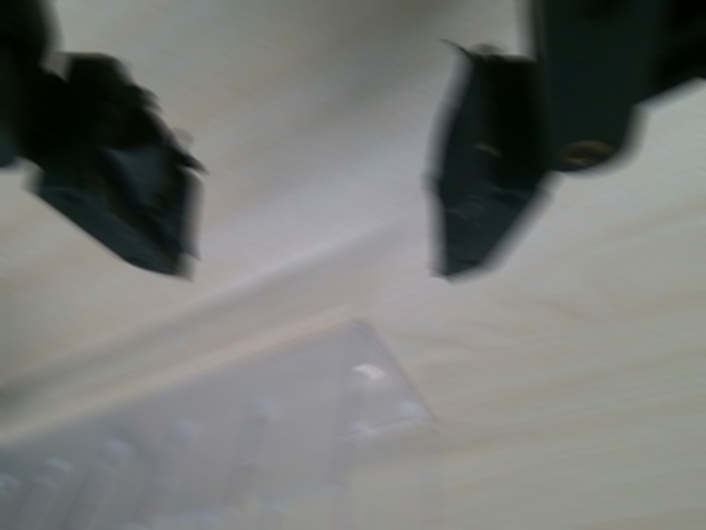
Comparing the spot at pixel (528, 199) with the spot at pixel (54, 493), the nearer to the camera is the spot at pixel (528, 199).
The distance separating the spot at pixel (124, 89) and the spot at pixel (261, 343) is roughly fourteen centimetres.
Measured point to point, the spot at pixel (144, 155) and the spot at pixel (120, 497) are fifteen centimetres apart.
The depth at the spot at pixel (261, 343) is twenty centimetres.
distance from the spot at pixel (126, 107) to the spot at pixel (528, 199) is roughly seven centimetres
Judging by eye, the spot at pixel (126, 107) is eight centimetres from the camera.
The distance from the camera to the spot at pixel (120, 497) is eighteen centimetres.
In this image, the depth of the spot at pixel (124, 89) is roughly eight centimetres.
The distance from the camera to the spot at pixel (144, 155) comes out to eight centimetres.
